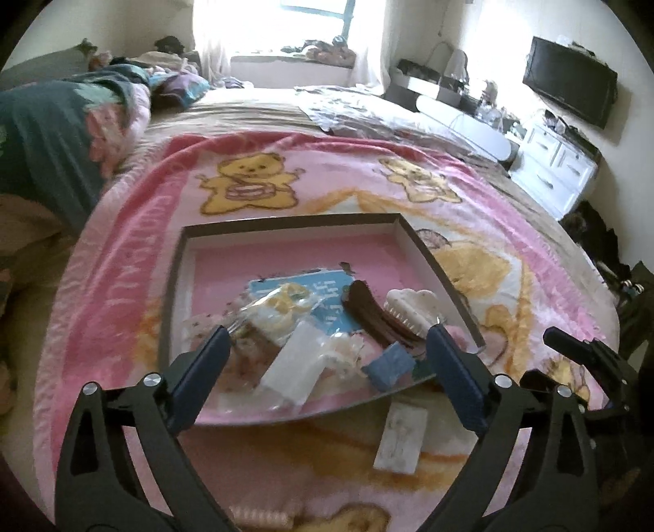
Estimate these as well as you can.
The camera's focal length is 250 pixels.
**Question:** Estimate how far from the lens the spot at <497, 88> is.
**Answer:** 1.431 metres

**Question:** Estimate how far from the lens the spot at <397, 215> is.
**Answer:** 0.357 metres

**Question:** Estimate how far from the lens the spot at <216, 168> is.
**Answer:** 0.451 metres

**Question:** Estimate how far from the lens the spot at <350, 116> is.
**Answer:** 0.865 metres

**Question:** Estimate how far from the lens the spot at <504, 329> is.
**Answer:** 0.277 metres

